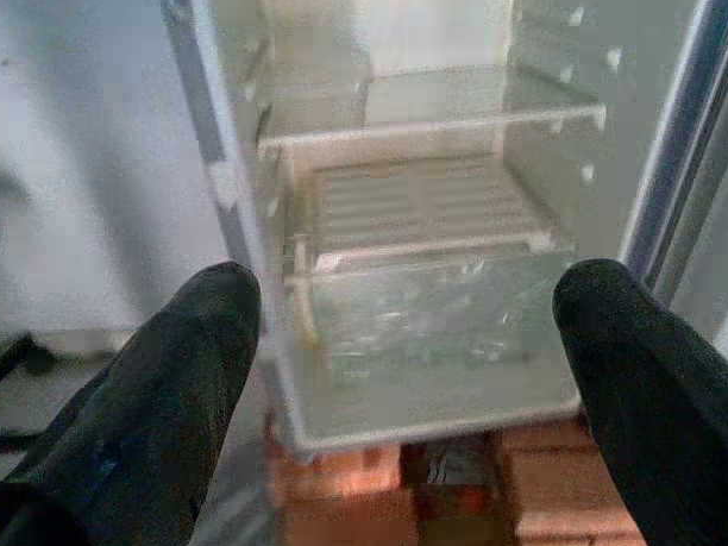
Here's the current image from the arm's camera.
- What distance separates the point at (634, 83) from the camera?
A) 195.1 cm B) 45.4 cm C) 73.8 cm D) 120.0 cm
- B
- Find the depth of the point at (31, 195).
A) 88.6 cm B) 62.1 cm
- A
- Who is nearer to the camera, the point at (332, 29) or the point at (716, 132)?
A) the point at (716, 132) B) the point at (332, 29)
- A
